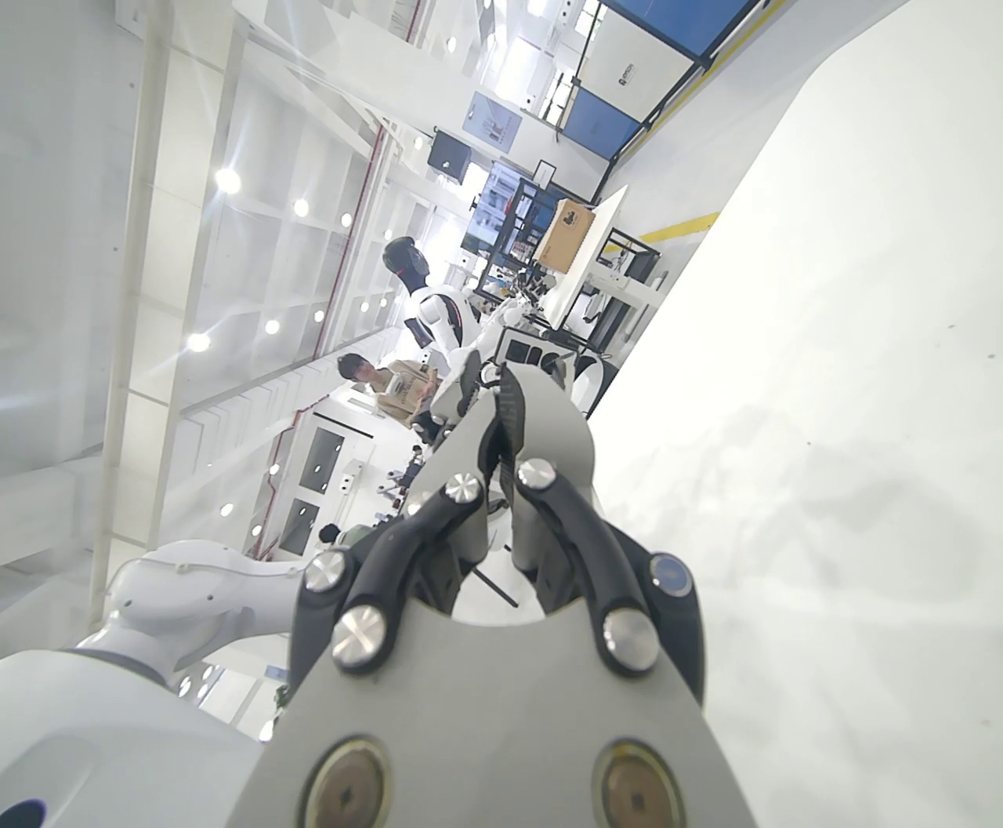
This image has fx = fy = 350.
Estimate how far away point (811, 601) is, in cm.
19.8
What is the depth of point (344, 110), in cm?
376.8
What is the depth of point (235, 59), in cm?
228.8
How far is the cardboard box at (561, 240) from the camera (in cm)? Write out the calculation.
True size ≈ 33.3 cm
Endpoints: (549, 267), (579, 204)
Size in pixels = √((579 − 549)² + (267 − 204)²) = 70 px
Depth = focal length × true size ÷ size in pixels = 350 × 33.3 ÷ 70 = 166.5 cm
